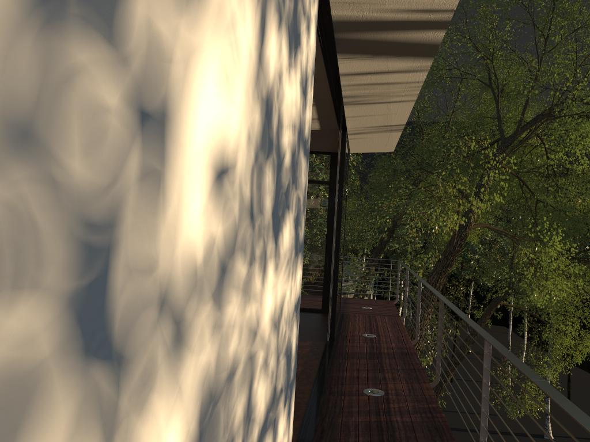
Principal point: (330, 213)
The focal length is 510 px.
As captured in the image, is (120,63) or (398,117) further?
(398,117)

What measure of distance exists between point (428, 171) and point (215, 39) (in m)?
12.5

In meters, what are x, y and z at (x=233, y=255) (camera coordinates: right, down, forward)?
(-0.07, 0.03, 0.37)

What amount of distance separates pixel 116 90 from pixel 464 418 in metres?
35.5

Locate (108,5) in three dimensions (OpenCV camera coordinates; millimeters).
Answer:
(-76, -71, 173)

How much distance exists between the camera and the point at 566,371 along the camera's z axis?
49.3 meters

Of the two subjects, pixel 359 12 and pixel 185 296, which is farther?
pixel 359 12

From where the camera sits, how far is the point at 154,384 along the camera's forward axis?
0.23 meters

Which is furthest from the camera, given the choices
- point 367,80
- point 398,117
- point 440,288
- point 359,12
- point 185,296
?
point 440,288

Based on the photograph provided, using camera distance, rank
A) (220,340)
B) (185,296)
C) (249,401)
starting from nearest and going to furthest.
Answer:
(185,296)
(220,340)
(249,401)

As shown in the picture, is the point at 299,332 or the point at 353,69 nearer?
the point at 353,69

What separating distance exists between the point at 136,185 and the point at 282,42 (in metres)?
0.36

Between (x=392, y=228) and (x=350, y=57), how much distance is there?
14.7m

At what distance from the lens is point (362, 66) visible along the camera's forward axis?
3738 millimetres

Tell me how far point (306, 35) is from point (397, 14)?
7.76 ft

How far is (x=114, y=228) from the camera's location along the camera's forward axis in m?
0.19

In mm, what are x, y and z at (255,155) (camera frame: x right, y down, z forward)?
(-62, -48, 421)

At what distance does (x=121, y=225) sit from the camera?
0.63 ft

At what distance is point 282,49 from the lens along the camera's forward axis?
0.52 meters

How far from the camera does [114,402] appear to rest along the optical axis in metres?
0.20

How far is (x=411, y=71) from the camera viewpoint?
4.02 metres

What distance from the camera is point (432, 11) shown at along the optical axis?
2.90 m

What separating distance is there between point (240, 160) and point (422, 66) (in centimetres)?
380
